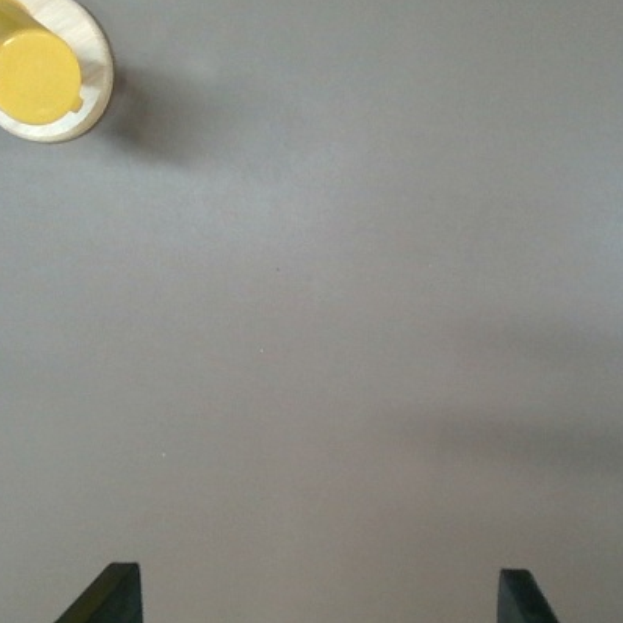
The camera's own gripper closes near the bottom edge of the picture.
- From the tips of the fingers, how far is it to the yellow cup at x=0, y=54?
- approx 43.0 cm
